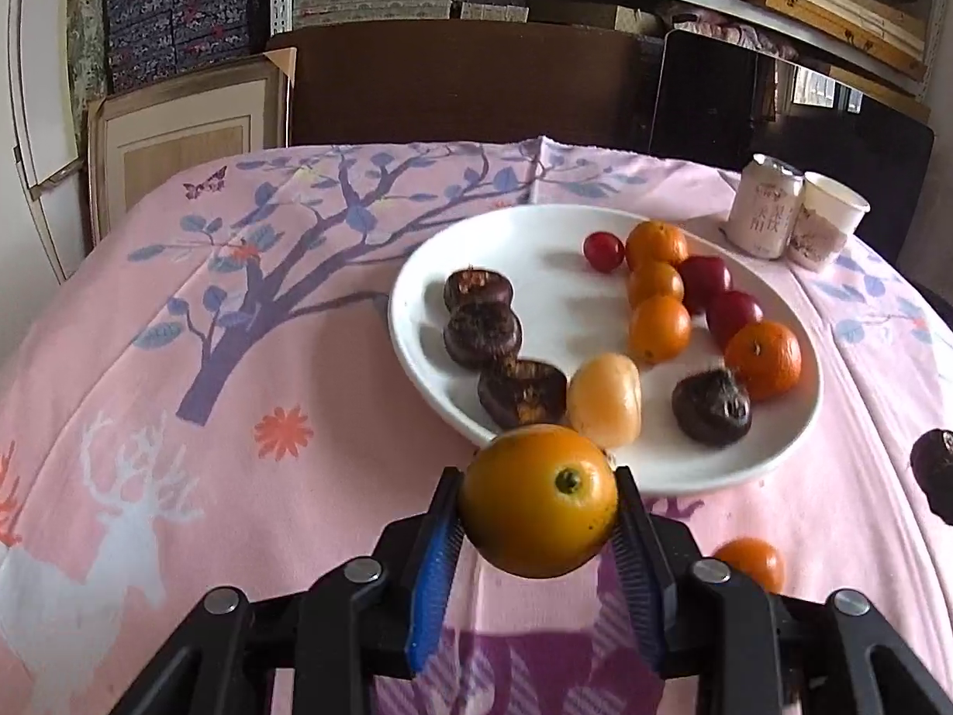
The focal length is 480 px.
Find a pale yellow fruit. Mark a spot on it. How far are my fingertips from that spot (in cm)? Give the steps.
Where the fingertips would meet: at (534, 488), depth ≈ 13.1 cm
Pale yellow fruit: at (603, 395), depth ≈ 20.1 cm
Ahead = object depth − fingertip depth = 20.1 − 13.1 = 7.0 cm
Right of the fingertips ≈ 2.9 cm
Down from the fingertips ≈ -2.1 cm
Total distance = √(ahead² + right² + down²) = √(7.0² + 2.9² + (-2.1)²) = 7.9 cm
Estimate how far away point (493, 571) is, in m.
0.179
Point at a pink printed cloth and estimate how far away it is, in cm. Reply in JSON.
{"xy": [153, 395], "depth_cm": 21.1}
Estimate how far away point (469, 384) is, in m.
0.240
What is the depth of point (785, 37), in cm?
100.2
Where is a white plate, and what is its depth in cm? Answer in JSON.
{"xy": [433, 351], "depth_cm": 24.8}
